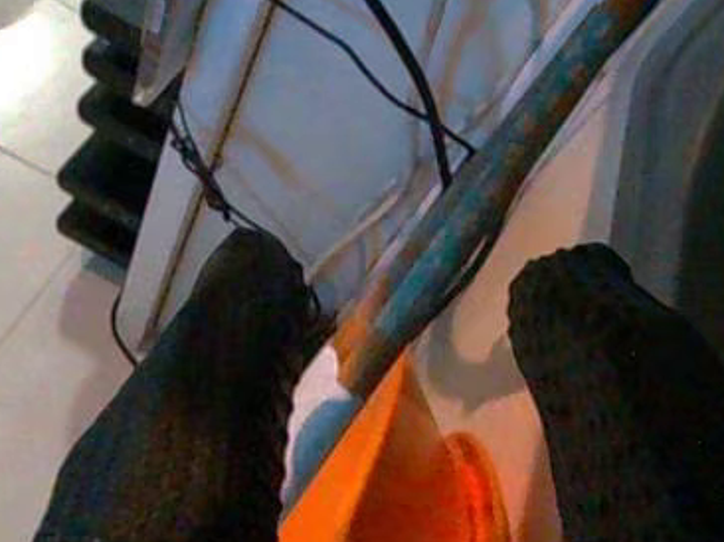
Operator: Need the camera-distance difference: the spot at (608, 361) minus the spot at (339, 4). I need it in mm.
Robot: -390 mm
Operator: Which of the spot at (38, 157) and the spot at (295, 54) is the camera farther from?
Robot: the spot at (38, 157)
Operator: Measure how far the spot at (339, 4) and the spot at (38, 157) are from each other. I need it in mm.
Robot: 677 mm
